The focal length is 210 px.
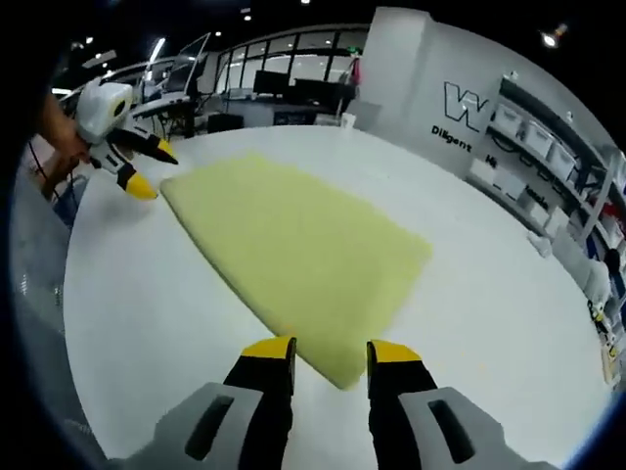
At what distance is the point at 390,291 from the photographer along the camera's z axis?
0.628 ft

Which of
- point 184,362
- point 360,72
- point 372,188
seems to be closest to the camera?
point 184,362

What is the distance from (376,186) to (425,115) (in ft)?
7.791

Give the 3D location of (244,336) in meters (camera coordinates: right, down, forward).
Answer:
(-0.058, 0.066, 0.130)

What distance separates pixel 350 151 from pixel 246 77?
543.7cm

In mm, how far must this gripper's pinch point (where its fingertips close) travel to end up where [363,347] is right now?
33

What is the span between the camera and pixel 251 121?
76.59 inches

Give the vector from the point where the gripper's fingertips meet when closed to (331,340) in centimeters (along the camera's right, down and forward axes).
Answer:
(-0.6, 1.6, 1.6)

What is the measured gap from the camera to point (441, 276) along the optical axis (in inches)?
8.85

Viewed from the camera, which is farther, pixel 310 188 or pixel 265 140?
pixel 265 140

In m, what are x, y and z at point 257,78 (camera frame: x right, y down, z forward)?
(-0.859, -2.129, 1.916)

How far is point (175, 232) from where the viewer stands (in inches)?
7.39

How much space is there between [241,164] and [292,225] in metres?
0.204

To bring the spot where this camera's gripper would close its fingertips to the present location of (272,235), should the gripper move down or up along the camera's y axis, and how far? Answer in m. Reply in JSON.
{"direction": "up", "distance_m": 0.065}

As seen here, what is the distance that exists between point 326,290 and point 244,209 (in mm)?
147

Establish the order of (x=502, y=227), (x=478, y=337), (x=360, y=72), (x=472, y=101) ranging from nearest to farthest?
(x=478, y=337) → (x=502, y=227) → (x=472, y=101) → (x=360, y=72)

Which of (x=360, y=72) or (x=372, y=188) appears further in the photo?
(x=360, y=72)

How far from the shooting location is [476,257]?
0.927ft

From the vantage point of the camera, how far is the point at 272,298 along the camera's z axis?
0.526 ft

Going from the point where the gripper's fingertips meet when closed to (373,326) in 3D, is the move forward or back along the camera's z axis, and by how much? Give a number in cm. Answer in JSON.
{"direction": "forward", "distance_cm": 3.1}

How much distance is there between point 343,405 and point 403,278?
0.143 metres

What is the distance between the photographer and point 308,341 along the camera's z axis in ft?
0.457

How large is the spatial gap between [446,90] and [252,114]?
228.3 centimetres

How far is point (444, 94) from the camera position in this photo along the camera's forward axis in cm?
164.2

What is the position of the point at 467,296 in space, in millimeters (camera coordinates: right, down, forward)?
(177, 64, 208)

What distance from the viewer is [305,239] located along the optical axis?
0.222m

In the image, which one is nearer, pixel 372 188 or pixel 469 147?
pixel 372 188
